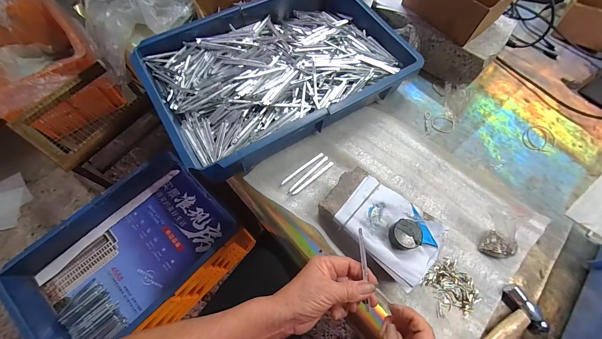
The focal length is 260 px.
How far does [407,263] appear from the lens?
1.121 ft

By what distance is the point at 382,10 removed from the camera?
496 millimetres

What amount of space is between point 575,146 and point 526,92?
0.13m

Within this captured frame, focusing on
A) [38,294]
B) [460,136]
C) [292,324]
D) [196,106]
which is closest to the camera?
[292,324]

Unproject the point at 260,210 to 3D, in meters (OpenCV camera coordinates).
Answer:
(-0.068, 0.068, 0.432)

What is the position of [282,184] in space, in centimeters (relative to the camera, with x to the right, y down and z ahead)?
(-3.0, 2.4, 41.6)

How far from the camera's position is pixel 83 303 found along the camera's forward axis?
0.55 metres

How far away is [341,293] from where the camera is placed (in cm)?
27.8

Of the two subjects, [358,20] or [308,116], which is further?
[358,20]

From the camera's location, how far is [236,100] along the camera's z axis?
42.6 cm

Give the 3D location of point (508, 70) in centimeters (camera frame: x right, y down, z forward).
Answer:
(43.4, -20.7, 53.6)

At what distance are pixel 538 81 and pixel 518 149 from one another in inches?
6.93

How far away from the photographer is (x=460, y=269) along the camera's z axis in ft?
1.24

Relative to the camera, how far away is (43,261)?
55.5cm

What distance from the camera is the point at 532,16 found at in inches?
23.20

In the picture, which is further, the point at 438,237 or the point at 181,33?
the point at 181,33

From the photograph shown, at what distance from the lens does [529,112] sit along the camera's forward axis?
0.49 metres

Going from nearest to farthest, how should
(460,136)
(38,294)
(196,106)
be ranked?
(196,106) → (460,136) → (38,294)

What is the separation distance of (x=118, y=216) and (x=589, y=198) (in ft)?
3.10

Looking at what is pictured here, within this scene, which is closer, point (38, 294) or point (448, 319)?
point (448, 319)

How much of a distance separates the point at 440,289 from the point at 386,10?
1.614 feet

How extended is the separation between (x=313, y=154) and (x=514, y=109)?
0.40 meters

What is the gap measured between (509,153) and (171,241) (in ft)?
2.41
